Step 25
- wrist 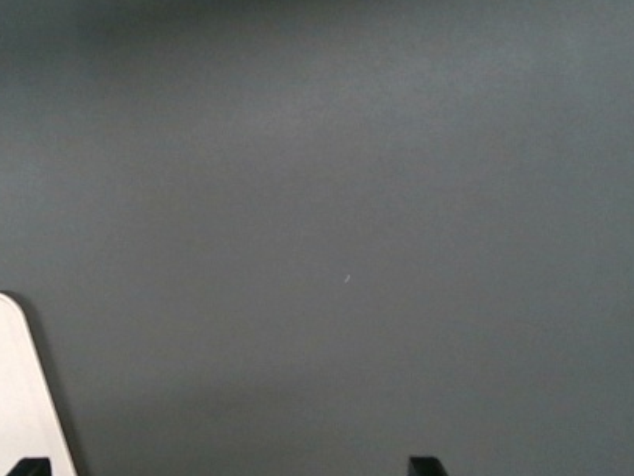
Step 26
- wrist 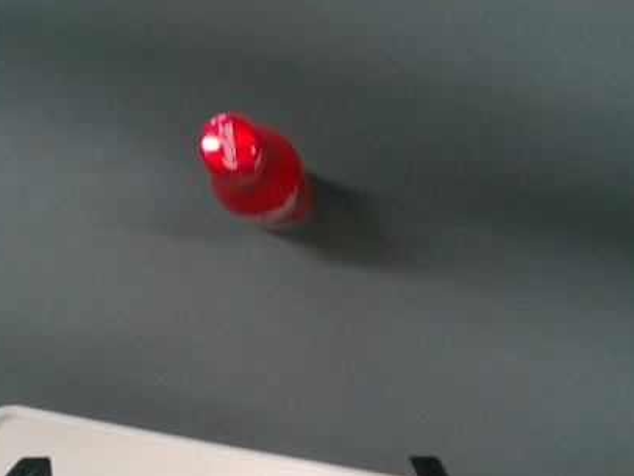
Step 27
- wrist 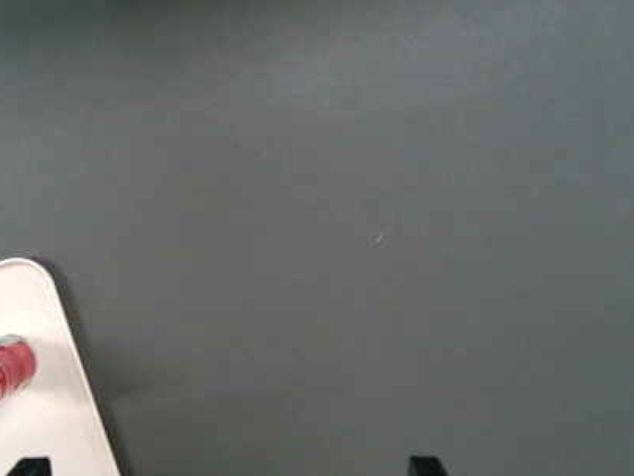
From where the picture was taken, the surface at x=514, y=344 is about 579 mm away.
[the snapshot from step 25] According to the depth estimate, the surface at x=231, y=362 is 559 mm from the camera.
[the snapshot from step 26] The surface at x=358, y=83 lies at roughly 452 mm from the camera.
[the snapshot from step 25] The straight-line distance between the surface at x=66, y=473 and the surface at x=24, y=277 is 196 mm.
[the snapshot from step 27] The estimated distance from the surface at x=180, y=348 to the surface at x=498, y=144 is 348 mm.
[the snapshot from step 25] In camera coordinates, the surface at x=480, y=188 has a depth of 561 mm.
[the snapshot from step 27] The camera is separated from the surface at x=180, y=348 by 557 mm.
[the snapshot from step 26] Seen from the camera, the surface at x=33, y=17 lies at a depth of 460 mm.
